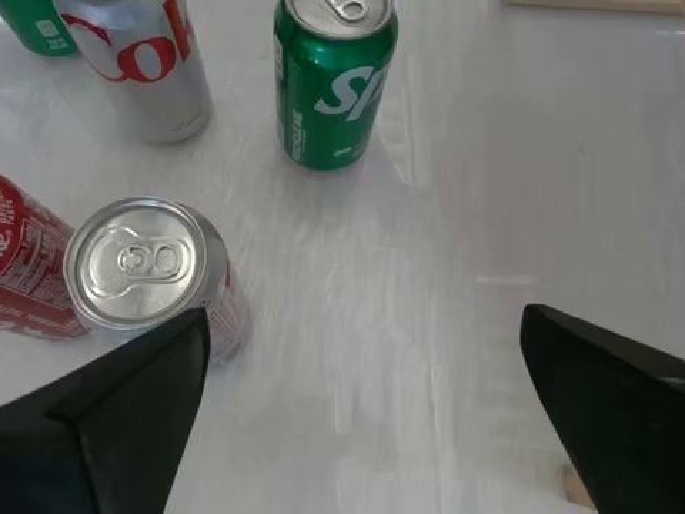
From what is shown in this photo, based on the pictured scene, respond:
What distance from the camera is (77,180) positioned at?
0.31 meters

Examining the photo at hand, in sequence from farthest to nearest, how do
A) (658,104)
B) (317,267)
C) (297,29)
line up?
(658,104)
(317,267)
(297,29)

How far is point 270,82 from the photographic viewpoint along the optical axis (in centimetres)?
35.4

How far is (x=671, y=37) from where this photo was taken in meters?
0.41

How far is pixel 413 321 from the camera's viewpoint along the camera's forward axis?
0.30m

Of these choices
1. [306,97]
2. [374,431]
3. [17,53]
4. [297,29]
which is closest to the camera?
[297,29]

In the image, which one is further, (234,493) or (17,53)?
(17,53)

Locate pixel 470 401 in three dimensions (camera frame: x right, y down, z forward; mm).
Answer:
(78, 89, 285)

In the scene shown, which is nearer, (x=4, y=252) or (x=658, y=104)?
(x=4, y=252)

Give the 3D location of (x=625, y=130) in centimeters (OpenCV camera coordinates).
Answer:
(22.1, -9.9, 36.6)

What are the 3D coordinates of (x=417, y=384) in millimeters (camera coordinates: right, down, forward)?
(46, 79, 286)

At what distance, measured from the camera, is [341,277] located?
0.30 meters

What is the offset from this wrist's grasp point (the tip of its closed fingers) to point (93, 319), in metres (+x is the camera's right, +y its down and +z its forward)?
(-0.098, 0.005, 0.056)

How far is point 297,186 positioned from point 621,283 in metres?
0.23

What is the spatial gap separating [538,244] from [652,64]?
0.681 ft

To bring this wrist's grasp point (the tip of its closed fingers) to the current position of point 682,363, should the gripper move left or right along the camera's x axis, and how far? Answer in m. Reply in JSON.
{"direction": "right", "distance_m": 0.049}

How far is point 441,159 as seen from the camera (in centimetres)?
34.3

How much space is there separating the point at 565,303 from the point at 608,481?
0.829 feet

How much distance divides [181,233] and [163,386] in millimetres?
107

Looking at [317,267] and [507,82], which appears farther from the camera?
[507,82]

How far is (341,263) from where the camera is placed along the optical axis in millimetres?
309

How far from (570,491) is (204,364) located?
0.845 ft

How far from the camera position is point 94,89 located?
339 mm

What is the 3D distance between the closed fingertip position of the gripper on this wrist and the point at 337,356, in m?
0.18

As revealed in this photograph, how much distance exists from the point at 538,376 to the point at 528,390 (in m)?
0.21

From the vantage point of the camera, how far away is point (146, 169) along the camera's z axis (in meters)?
0.32

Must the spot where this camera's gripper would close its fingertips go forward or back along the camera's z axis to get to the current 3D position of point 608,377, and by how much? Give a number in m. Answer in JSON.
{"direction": "back", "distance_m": 0.030}
